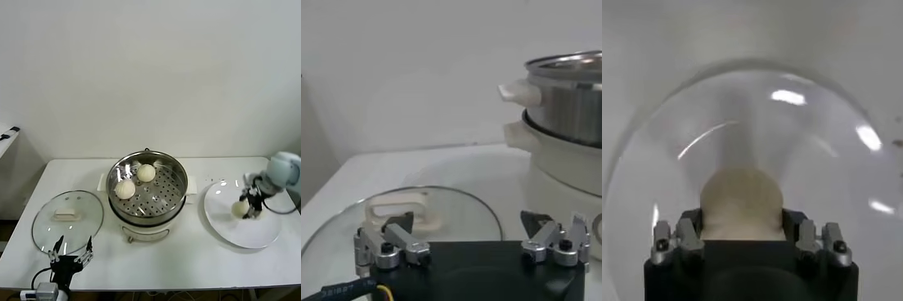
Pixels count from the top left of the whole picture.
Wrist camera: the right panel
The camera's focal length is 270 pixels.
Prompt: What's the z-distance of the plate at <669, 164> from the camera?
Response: about 29.9 centimetres

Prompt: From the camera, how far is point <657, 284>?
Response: about 12.4 centimetres

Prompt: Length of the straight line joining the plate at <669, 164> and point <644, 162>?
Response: about 2.7 centimetres

